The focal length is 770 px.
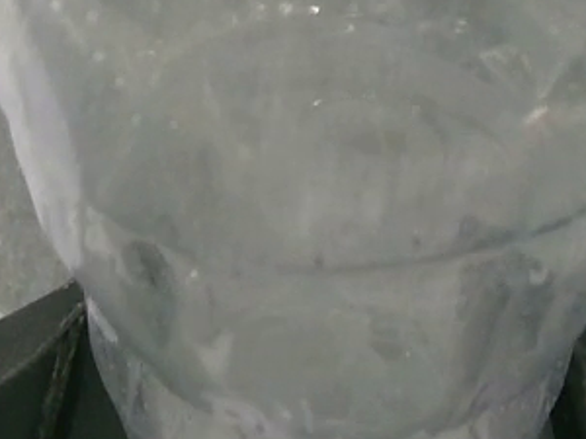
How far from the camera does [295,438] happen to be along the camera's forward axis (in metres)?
0.091

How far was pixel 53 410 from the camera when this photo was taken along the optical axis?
0.088 m

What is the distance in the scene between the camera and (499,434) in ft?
0.309

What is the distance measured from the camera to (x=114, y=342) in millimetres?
104

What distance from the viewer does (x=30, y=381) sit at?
8.2cm

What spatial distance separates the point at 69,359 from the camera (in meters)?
0.092

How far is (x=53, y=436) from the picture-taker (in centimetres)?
8.8
